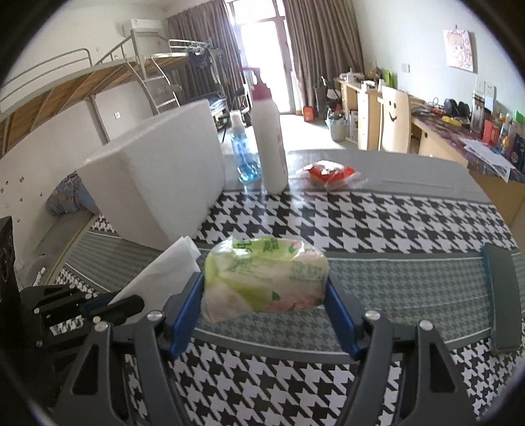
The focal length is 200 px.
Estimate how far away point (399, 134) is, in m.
0.77
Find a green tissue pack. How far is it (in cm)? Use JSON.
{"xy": [266, 279], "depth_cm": 10.3}
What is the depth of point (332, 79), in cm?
260.9
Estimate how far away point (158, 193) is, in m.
0.21
